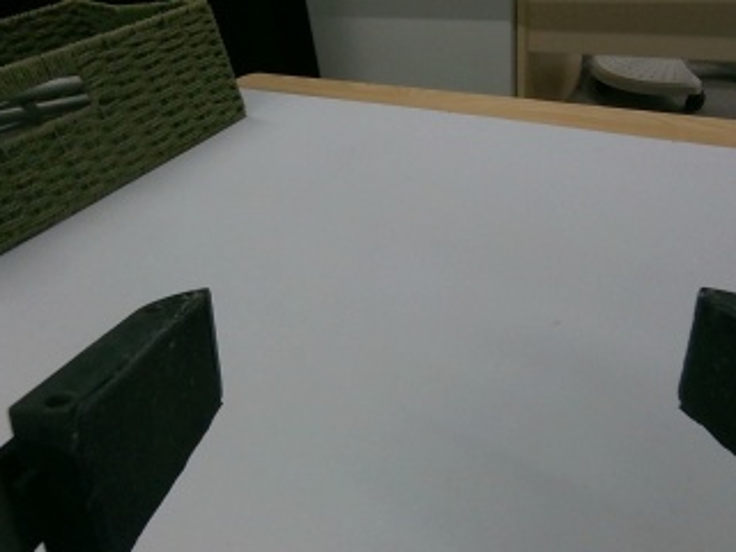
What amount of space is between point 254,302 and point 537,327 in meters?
0.170

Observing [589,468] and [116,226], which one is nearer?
[589,468]

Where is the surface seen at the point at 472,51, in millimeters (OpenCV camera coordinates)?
(315, -674, 1476)

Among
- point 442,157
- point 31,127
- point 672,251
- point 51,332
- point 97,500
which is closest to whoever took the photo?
point 97,500

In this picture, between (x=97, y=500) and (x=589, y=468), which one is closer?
(x=97, y=500)

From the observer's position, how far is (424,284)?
298 mm

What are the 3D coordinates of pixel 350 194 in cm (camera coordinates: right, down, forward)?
(-1.3, -6.4, 39.5)

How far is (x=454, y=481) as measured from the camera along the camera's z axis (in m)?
0.203

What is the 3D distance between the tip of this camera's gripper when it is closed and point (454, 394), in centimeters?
13.5

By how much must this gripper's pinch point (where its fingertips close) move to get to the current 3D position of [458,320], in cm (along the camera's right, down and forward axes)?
(3.3, 1.8, 15.9)

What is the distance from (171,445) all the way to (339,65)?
72.27 inches

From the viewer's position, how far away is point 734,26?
1.094m

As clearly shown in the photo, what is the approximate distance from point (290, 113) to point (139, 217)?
0.205 meters

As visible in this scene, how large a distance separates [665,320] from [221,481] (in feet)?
0.742

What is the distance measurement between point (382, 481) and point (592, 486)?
8.4 centimetres

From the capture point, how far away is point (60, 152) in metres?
0.430

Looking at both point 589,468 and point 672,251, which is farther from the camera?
point 672,251

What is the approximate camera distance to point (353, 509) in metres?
0.203

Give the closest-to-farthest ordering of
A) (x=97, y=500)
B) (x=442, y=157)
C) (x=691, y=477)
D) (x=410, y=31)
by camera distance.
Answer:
(x=97, y=500), (x=691, y=477), (x=442, y=157), (x=410, y=31)

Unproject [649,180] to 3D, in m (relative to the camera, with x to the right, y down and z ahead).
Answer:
(0.198, -0.067, 0.337)

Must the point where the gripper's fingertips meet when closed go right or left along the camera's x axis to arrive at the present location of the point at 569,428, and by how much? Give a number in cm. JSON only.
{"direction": "right", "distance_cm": 7.0}

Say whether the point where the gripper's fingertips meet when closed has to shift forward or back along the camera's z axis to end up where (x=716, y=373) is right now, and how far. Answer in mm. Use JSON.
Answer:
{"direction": "back", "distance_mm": 28}

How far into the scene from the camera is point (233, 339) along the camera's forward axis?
294 mm

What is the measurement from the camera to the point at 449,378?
243 mm

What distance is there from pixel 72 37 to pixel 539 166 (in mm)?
592

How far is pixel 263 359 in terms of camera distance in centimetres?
27.6

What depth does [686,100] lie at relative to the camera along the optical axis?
5.312 ft
